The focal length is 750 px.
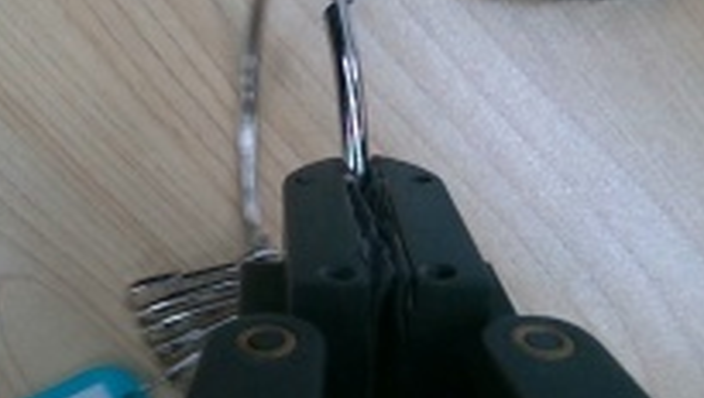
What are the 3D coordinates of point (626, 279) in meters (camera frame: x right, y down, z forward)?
(0.068, 0.020, 0.192)

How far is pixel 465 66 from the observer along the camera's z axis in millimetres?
189

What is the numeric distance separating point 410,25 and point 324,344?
13.0 centimetres

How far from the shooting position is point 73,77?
0.600ft

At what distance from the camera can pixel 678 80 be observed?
0.192 meters

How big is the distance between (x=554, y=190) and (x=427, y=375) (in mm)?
118

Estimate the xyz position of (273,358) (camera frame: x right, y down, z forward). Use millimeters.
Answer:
(-8, 15, 70)

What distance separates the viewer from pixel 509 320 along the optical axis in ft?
0.258

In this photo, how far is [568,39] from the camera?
19.1 centimetres

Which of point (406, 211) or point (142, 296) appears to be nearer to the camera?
point (406, 211)

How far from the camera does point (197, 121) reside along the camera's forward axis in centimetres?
18.5

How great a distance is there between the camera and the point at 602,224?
0.628ft

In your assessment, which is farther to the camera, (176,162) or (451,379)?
(176,162)

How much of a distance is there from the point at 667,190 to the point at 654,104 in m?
0.022

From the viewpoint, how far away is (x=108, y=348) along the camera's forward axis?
0.184 m

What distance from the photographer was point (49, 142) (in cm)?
18.2

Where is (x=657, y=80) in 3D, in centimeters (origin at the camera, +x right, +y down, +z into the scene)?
(7.6, -3.0, 19.2)

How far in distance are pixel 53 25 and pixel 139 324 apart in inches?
3.09

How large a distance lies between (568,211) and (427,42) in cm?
5.5

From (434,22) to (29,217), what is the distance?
113mm

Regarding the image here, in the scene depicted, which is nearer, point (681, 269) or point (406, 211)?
point (406, 211)
